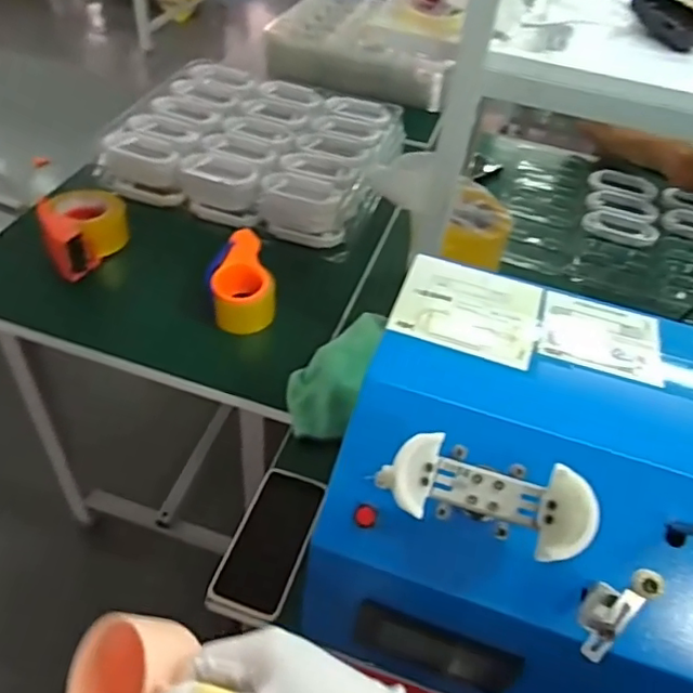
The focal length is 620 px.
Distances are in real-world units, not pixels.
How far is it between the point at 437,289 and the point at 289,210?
539mm

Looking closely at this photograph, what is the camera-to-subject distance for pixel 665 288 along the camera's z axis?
107.4 centimetres

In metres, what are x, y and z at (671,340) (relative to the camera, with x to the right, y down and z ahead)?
(0.302, -0.006, 0.580)

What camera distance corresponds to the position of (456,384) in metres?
0.55

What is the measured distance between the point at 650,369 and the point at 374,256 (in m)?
0.61

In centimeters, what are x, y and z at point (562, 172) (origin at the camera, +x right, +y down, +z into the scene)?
(46.2, -37.1, 133.5)

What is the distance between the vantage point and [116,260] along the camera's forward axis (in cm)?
107.3

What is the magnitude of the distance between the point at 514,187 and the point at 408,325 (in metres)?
0.83

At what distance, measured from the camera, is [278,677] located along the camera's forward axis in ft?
1.05

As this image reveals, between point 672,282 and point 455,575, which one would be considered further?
point 672,282

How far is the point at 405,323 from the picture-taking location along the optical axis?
562mm

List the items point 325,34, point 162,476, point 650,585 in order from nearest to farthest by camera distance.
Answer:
1. point 650,585
2. point 325,34
3. point 162,476

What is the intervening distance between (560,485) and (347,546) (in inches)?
6.68

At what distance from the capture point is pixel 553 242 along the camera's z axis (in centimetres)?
117.1

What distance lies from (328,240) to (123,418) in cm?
103.5

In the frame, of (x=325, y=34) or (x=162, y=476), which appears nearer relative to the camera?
(x=325, y=34)

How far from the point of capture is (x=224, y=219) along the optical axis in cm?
111.2

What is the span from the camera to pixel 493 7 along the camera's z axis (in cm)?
59.5

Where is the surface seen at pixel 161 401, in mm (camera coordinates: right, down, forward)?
(-541, 160, 1829)

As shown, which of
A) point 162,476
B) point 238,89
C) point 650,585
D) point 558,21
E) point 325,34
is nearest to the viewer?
point 650,585

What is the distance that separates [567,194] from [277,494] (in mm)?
900

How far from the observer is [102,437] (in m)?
1.80

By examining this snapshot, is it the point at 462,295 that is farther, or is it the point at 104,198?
the point at 104,198
